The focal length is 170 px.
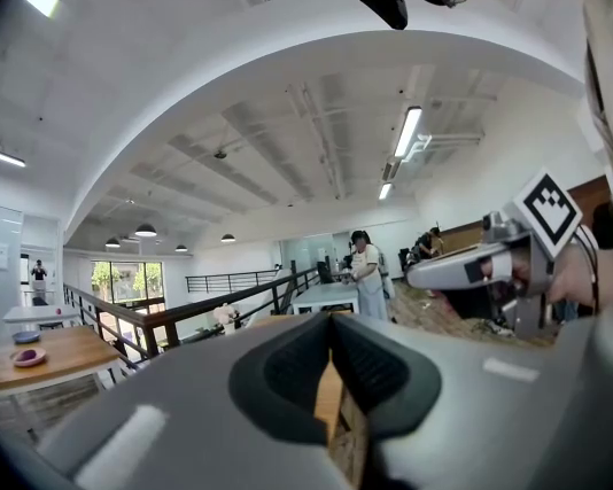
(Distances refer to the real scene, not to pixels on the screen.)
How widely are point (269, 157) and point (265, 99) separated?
5.101 feet

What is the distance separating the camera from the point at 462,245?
10.653 feet

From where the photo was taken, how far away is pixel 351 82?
1.741 meters

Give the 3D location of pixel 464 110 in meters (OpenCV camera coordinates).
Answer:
(2.575, -2.193, 1.649)

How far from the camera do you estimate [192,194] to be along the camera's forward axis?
4718mm

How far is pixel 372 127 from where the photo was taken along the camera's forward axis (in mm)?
2686

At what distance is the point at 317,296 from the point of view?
223.4 cm

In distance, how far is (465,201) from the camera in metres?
2.803

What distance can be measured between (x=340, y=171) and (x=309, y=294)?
3.258 meters

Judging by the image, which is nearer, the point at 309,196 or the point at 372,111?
the point at 372,111

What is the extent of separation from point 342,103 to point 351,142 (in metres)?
1.113

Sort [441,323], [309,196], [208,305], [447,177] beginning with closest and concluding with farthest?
[208,305], [441,323], [447,177], [309,196]

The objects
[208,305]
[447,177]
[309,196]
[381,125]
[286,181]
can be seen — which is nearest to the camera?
[208,305]

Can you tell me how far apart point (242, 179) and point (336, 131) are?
3.194 meters

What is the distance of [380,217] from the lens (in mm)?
5545

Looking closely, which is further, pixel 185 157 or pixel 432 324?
pixel 185 157

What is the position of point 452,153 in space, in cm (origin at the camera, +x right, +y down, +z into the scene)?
(327.7, -203.4, 275.7)

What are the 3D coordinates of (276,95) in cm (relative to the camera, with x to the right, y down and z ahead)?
(-52.0, -222.4, 206.1)

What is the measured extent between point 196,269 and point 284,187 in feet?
17.777

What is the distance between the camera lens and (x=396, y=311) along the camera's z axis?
9.810 feet

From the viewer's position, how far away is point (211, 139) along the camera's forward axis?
2947mm

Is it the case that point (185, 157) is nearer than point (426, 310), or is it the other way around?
point (426, 310)

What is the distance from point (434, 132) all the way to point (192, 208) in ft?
25.272
